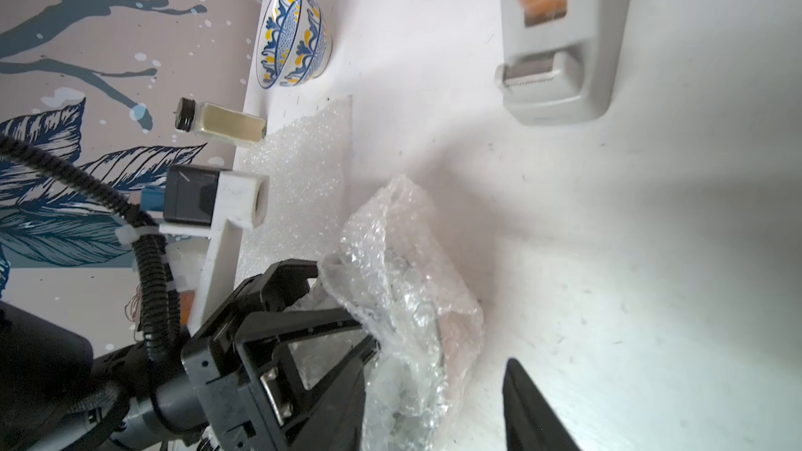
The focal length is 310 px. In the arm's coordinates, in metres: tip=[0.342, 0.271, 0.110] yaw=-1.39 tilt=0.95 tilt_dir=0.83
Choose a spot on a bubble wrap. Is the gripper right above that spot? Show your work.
Bubble wrap: pixel (391, 277)
Going straight down, the gripper lands at: (550, 336)
Gap right in the image ≈ -0.047 m
Gap up in the image ≈ 0.027 m
Image right, in the arm's axes = (cos(yaw), sin(yaw)) = (cos(-1.39), sin(-1.39)) = (0.180, -0.984)
Image up, in the arm's axes = (-sin(yaw), cos(yaw)) = (0.984, 0.180)
Move = gap right × image right + gap up × image up = -0.047 × (0.180, -0.984) + 0.027 × (0.984, 0.180) = (0.018, 0.051) m
Target = tip + move = (0.342, 0.271) + (0.018, 0.051) = (0.360, 0.322) m
Distance to move = √(0.018² + 0.051²) = 0.054 m
Lined up (within 0.02 m)? 0.054 ≥ 0.02, so no
